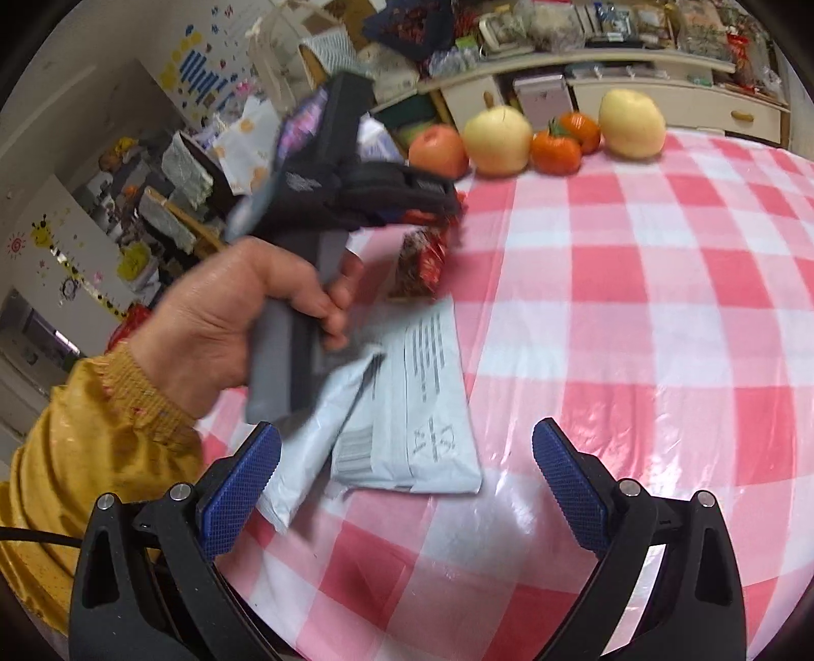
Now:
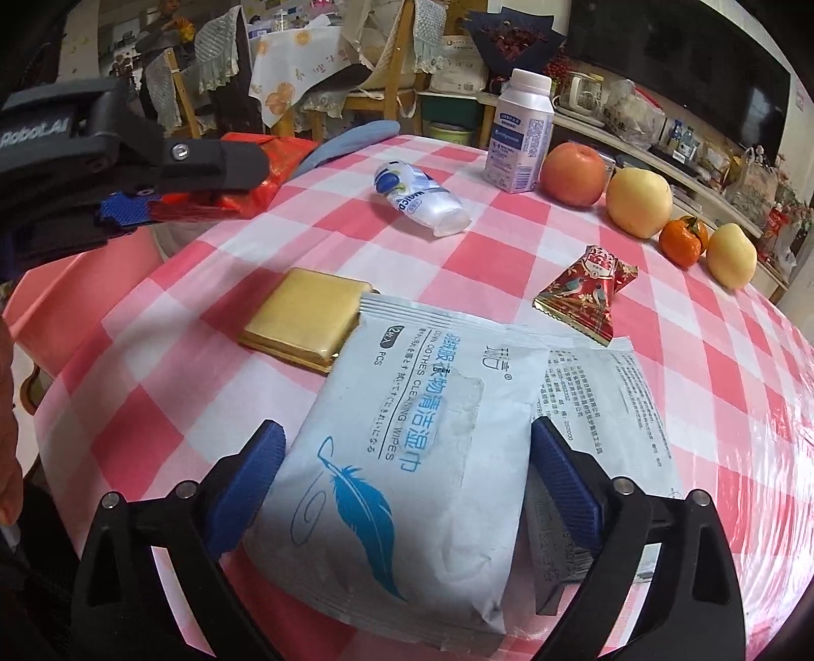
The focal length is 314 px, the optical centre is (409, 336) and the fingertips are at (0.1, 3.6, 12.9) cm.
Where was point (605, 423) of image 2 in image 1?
[381, 387]
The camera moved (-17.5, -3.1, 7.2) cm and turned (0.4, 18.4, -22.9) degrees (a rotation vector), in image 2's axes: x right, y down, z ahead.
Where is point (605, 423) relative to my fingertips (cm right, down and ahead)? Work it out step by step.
In image 1: (381, 387)
Lens distortion: too large to triangulate
Depth by eye ≈ 11.5 cm
Right of the camera ≈ 8.7 cm
Down from the camera ≈ 3.8 cm
From the fingertips = (right, down, depth) − fingertips = (8.7, 3.8, 11.5) − (0.1, 3.6, 12.9) = (8.6, 0.2, -1.4) cm
Between the fingers? no
